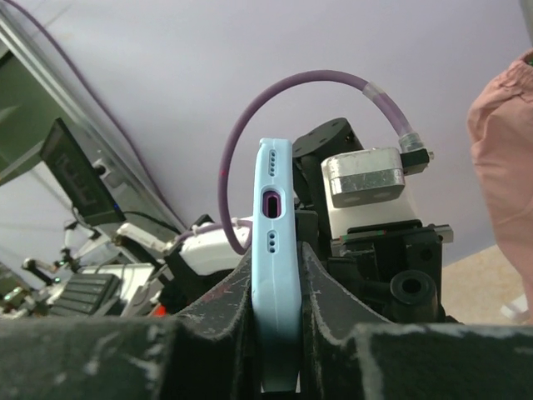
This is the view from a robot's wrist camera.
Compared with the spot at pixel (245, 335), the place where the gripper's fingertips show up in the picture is higher.
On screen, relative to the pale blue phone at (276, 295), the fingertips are higher.
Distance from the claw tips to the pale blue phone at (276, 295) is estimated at 59 mm.
